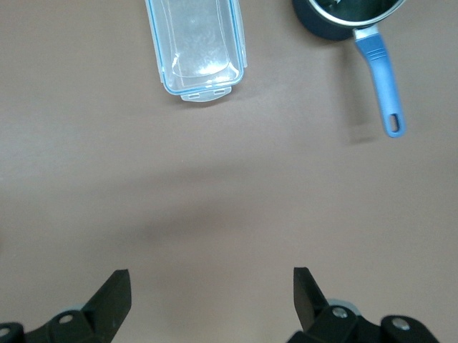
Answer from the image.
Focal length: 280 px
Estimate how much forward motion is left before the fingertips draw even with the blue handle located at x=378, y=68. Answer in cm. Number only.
26.5
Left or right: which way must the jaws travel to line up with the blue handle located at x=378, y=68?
right
